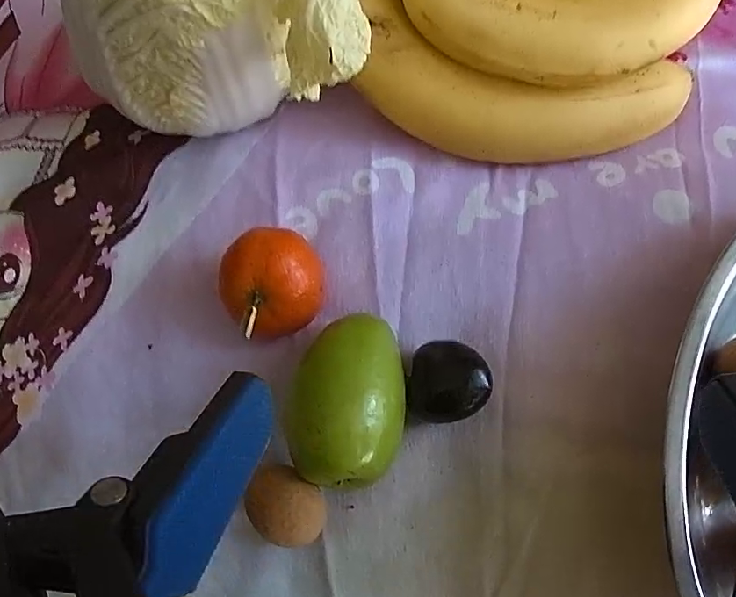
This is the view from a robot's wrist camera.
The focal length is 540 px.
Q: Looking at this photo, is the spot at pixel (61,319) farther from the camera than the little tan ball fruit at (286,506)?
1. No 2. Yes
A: 2
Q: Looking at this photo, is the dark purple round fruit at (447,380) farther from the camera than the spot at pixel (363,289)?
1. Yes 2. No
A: 2
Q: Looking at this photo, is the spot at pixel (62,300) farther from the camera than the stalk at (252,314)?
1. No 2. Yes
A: 2
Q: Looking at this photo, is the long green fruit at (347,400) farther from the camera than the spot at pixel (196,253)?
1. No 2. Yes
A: 1
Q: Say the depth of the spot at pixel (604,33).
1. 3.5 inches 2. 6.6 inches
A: 2
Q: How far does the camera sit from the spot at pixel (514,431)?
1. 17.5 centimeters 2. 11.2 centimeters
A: 1
